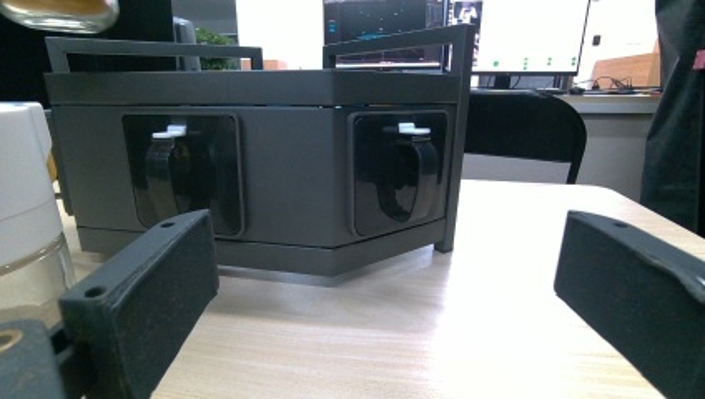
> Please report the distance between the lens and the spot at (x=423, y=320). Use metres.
0.193 metres
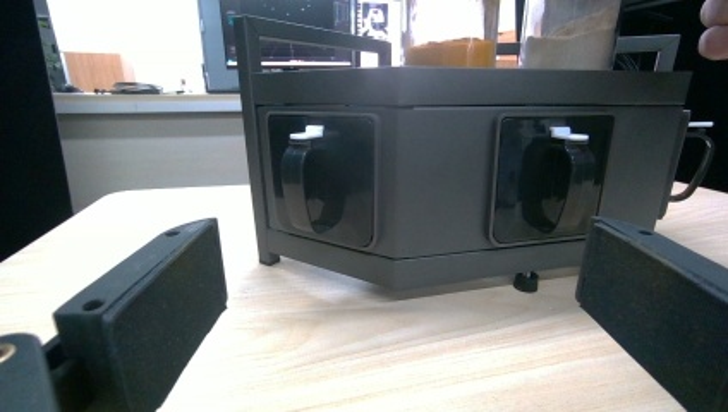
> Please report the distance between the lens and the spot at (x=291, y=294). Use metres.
0.219 metres
